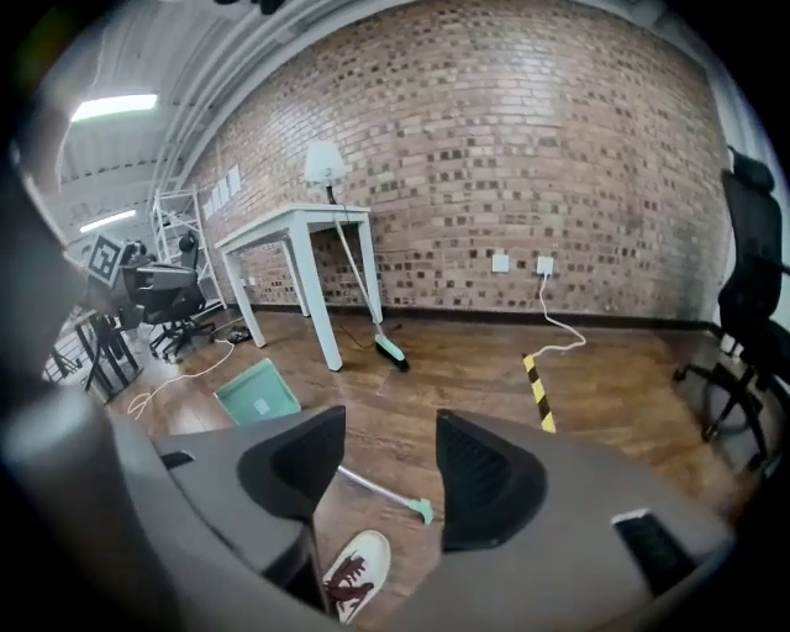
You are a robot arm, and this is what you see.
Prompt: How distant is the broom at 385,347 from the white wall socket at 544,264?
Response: 92.5 cm

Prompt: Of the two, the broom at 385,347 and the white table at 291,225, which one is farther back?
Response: The broom

